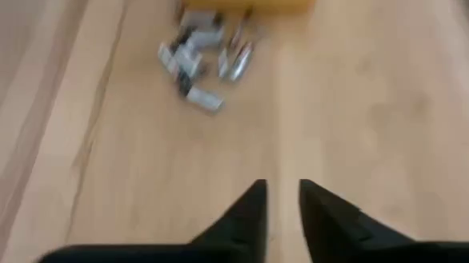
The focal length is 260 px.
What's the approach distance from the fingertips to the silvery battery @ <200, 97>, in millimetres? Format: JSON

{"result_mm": 187}

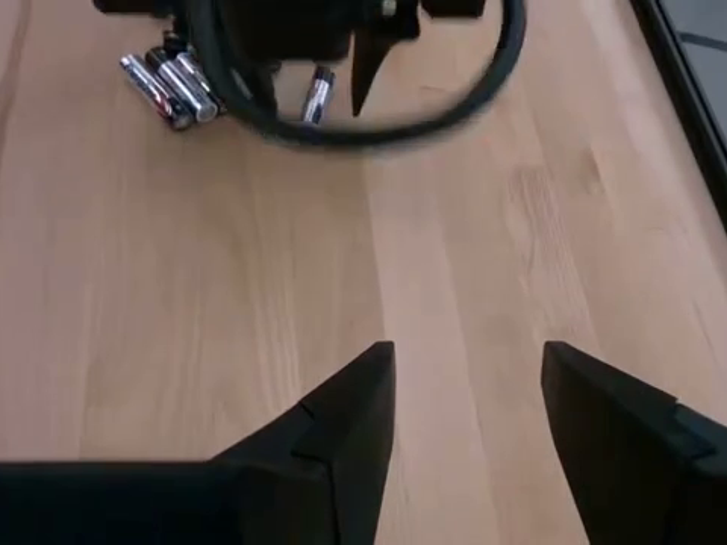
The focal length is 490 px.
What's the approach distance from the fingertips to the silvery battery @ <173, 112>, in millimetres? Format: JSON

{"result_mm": 192}

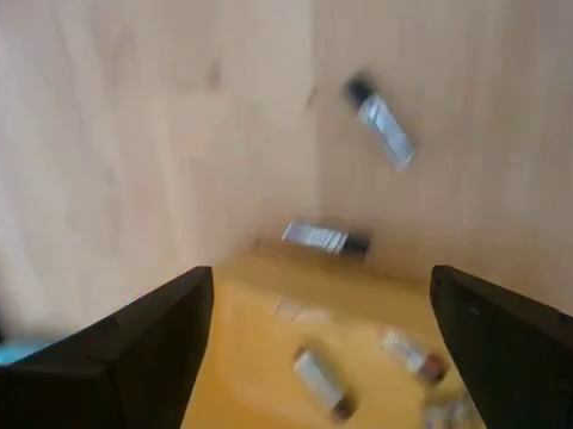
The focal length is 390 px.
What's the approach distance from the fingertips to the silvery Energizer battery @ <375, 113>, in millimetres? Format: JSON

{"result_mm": 81}

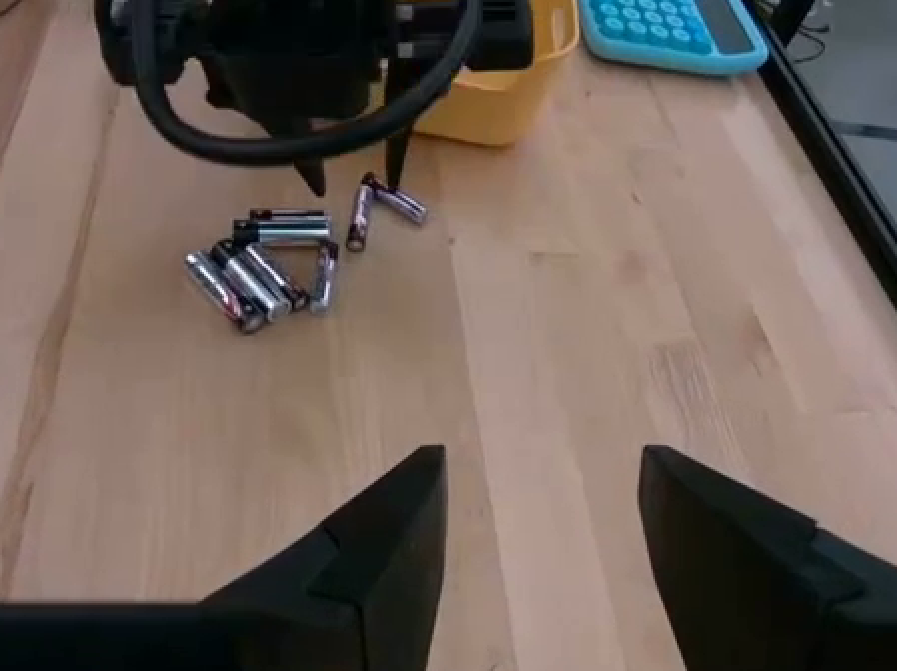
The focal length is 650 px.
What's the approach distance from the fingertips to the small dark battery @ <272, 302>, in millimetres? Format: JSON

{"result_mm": 208}

